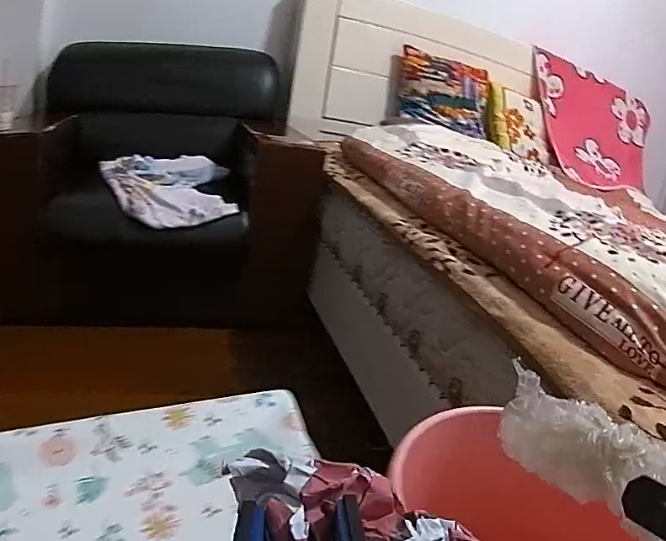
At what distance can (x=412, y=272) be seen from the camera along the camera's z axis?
94.9cm

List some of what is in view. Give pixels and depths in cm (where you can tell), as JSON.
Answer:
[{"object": "black armchair", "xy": [163, 87], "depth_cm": 160.4}, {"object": "crumpled red-and-white paper wad", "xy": [373, 523]}, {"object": "plastic wad", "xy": [581, 453], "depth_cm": 19.7}, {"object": "bed", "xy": [635, 282], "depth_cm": 59.5}]

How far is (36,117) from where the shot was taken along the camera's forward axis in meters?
1.423

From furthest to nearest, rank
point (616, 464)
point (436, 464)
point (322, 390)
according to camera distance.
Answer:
1. point (322, 390)
2. point (436, 464)
3. point (616, 464)

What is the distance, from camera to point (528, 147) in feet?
6.360

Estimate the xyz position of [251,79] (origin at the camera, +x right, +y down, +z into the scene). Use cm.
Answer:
(-27.0, -68.0, 172.3)

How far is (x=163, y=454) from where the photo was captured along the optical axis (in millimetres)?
309

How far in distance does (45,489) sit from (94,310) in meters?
1.129

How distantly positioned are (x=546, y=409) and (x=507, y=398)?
47.1 centimetres

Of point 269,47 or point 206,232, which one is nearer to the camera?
point 206,232

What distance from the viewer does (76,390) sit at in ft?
3.502

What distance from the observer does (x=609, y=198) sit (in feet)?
5.969

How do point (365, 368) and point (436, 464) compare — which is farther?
point (365, 368)

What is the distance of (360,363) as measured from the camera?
1119 mm

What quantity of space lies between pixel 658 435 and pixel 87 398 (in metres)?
1.096

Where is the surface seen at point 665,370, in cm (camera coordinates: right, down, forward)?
(40.3, 9.7, 52.5)

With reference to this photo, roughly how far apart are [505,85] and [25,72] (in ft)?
5.991

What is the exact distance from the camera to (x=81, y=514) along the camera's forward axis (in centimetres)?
25.1
